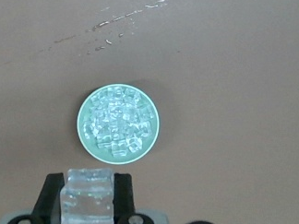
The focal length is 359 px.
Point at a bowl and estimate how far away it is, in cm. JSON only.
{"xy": [88, 103], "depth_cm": 59.1}
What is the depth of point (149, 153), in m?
0.644
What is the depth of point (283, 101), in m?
0.638
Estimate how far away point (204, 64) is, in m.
0.631
